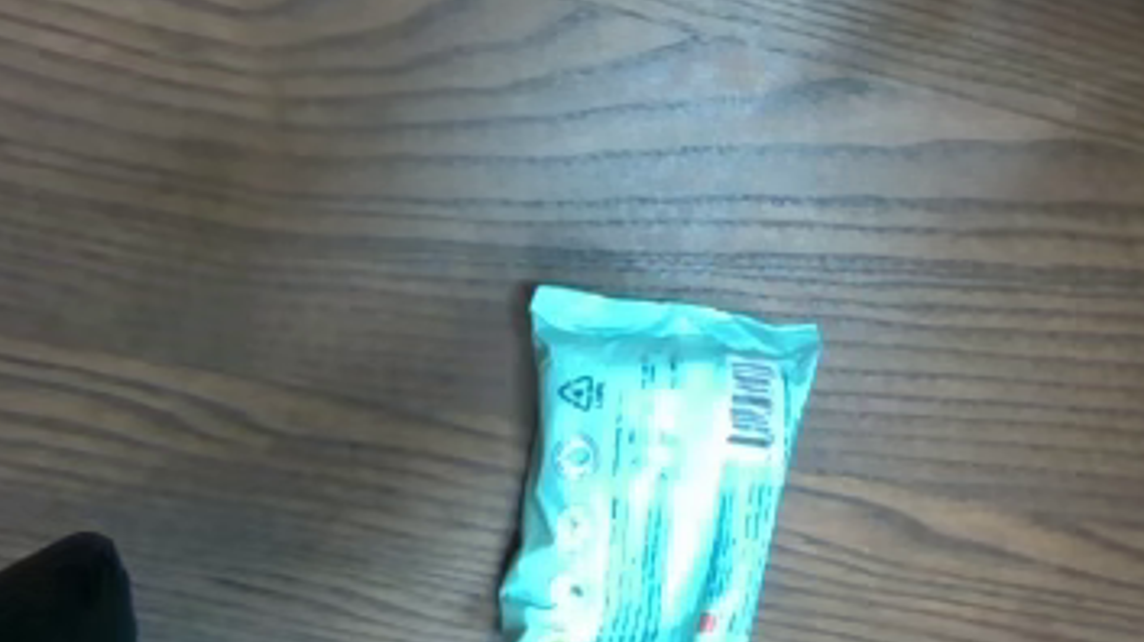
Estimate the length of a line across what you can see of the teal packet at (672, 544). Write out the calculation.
Actual size: about 6.7 cm
Edges: (522, 520), (765, 560)
Size in pixels = sqrt((765 - 522)^2 + (560 - 520)^2) = 246 px
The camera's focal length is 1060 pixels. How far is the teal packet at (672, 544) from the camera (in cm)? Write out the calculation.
Distance = focal length * actual size / size in pixels = 1060 * 6.7 / 246 = 28.9 cm
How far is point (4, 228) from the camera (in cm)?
27.5
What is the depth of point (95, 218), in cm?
27.9
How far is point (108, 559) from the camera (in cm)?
9.3
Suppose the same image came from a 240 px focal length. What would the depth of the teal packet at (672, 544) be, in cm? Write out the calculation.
Distance = focal length * actual size / size in pixels = 240 * 6.7 / 246 = 6.5 cm
